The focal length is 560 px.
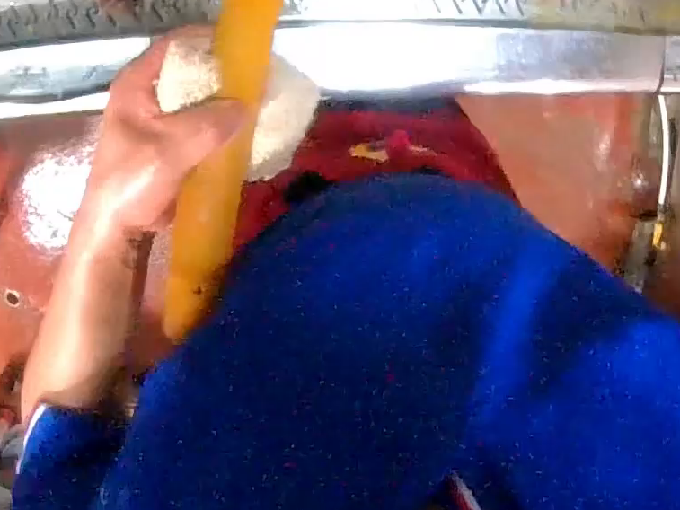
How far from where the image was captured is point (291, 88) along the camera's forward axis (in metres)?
0.338

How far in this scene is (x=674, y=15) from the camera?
1.940ft

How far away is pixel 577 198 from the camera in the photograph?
165.3 centimetres

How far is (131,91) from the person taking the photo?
29.4cm

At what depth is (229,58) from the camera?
0.991 ft

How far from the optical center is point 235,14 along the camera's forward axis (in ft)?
0.971

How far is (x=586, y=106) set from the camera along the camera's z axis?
1.691 meters

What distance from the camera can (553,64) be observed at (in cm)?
55.7

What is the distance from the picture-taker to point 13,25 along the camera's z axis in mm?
520
